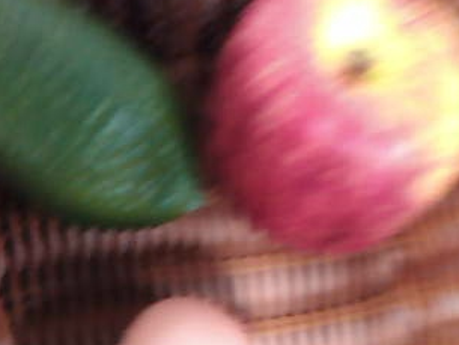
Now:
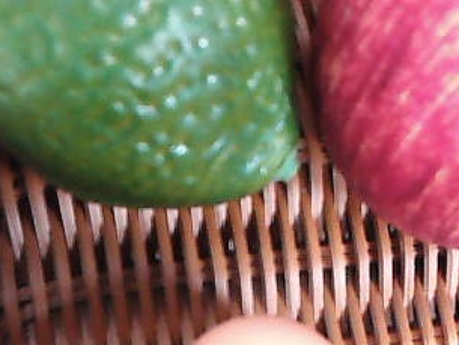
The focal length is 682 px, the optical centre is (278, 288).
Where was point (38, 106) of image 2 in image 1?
[39, 167]
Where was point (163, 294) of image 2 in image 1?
[118, 293]
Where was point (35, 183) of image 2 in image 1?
[33, 219]
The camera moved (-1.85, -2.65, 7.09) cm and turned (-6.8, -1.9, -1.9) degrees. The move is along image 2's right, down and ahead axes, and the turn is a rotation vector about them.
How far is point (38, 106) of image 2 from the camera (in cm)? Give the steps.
Same point in image 1: (39, 167)
Lens distortion: small
Corrected for the turn = (39, 167) rotated by (6.8, 1.9, 1.9) degrees = (63, 75)
Parallax in y = 75 − 106 = -31 px
Pixels from centre = 75 − 288 = -213 px
Depth = (focal length × move down − pixels from centre × move ahead) / parallax = (682 × (-2.65) − (-213) × 7.09) / (-31) = (-1807.3 − (-1510.17)) / (-31) = -297.13 / (-31) = 9.6 cm
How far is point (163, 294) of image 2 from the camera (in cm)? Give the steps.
Same point in image 1: (118, 293)
Lens distortion: small
Corrected for the turn = (118, 293) rotated by (6.8, 1.9, 1.9) degrees = (142, 207)
Parallax in y = 207 − 294 = -87 px
Pixels from centre = 207 − 288 = -81 px
Depth = (focal length × move down − pixels from centre × move ahead) / parallax = (682 × (-2.65) − (-81) × 7.09) / (-87) = (-1807.3 − (-574.29)) / (-87) = -1233.01 / (-87) = 14.2 cm
